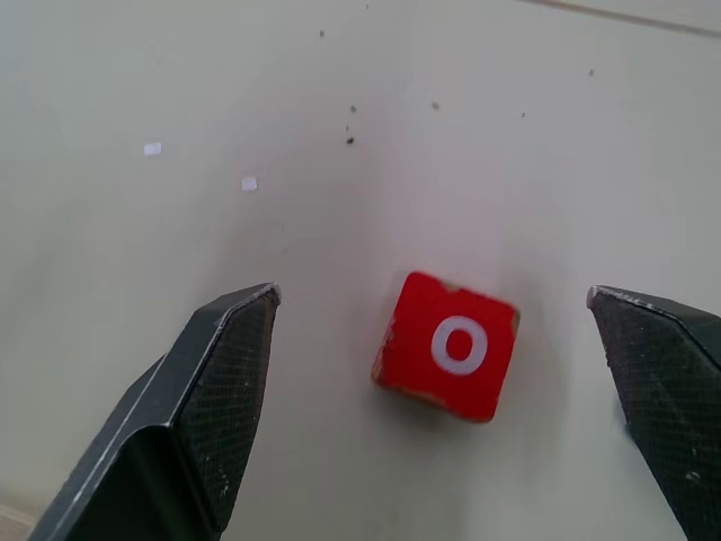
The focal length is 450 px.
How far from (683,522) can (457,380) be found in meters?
0.045

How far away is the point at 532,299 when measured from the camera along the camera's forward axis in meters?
0.116

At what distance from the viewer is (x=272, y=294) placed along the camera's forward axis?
0.322 feet

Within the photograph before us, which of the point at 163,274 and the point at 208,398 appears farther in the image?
the point at 163,274

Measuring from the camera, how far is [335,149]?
133 mm

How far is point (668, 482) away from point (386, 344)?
56mm

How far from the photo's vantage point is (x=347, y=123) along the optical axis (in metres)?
0.136

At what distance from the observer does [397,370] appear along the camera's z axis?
0.330 feet

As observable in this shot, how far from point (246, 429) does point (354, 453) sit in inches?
1.46

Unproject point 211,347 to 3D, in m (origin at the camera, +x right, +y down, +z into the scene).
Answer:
(-0.022, 0.012, 0.068)

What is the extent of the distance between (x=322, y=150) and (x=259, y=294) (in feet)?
0.196

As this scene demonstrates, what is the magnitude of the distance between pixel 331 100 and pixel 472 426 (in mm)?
102

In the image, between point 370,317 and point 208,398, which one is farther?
point 370,317

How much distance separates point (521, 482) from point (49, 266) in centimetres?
13.1

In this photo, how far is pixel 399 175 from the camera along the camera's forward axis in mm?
130

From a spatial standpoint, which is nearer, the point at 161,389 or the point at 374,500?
the point at 161,389

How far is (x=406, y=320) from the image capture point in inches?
4.11

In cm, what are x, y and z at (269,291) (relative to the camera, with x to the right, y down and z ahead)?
(-1.8, 0.5, 9.5)

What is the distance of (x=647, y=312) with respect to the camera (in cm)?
8.0

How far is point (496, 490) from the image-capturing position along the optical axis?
10.2 centimetres

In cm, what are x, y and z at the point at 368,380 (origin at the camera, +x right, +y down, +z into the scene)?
(0.3, 2.7, 10.8)
